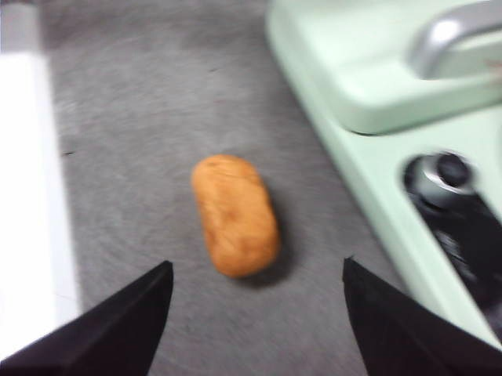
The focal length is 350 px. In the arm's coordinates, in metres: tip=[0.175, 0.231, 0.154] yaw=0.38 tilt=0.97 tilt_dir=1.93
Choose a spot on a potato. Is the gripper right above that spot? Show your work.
Potato: at (236, 214)
Where the gripper would land: (250, 345)
Offset right in the picture ≈ -0.011 m
Offset up in the picture ≈ 0.070 m
Picture right, in the arm's axes = (cos(yaw), sin(yaw)) = (cos(0.38), sin(0.38)) = (0.929, 0.371)
Picture up, in the arm's axes = (-sin(yaw), cos(yaw)) = (-0.371, 0.929)
Move = offset right × picture right + offset up × picture up = -0.011 × (0.929, 0.371) + 0.070 × (-0.371, 0.929) = (-0.036, 0.061) m
Goal = tip + move = (0.175, 0.231) + (-0.036, 0.061) = (0.139, 0.292) m
Distance to move = √((-0.036)² + 0.061²) = 0.071 m
Lined up (within 0.02 m)? 0.071 ≥ 0.02, so no
